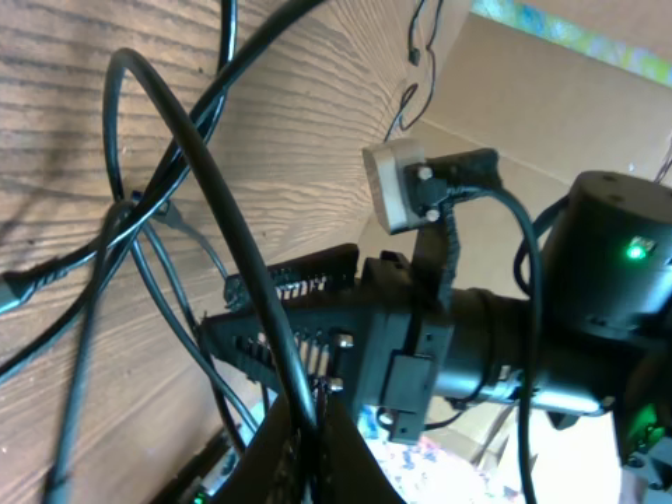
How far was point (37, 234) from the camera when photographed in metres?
0.155

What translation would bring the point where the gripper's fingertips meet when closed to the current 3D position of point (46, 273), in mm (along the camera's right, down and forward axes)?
(-100, -26, 66)

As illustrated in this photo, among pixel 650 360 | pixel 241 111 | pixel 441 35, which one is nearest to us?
pixel 650 360

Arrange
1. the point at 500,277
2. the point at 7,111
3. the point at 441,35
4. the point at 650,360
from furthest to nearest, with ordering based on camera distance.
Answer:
the point at 500,277, the point at 441,35, the point at 650,360, the point at 7,111

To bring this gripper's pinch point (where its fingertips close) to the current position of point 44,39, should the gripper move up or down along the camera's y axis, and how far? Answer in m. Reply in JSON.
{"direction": "up", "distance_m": 0.094}

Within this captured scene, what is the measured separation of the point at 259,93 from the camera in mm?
257

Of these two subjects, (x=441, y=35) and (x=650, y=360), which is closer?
(x=650, y=360)

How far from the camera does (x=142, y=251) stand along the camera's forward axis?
21.9 cm

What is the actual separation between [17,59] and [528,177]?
887 mm

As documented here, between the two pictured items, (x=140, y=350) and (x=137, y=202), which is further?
(x=140, y=350)

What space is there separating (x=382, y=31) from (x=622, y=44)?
622mm

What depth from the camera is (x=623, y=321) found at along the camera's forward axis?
20.6 cm

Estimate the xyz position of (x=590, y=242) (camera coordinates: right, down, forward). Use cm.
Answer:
(10.7, -0.4, 19.7)

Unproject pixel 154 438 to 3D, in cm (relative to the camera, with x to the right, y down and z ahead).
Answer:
(-15.3, 15.8, 37.5)

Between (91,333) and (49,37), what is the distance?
142 mm

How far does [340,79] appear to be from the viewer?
0.371m

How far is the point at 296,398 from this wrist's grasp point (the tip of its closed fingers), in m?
0.020

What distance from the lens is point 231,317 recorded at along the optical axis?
19.7 centimetres

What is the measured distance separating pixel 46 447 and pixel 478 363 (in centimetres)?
22.4

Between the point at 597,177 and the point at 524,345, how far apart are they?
85 millimetres

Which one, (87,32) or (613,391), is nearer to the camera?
(87,32)

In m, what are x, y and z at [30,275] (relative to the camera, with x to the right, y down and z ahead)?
(-0.110, 0.008, 0.157)

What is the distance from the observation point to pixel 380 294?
0.189 meters

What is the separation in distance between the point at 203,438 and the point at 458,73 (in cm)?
77.0

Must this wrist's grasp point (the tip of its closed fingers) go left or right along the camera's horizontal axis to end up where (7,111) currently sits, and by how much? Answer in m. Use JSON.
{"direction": "left", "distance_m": 0.088}

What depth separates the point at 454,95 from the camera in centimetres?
88.7

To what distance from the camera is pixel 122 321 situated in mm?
239
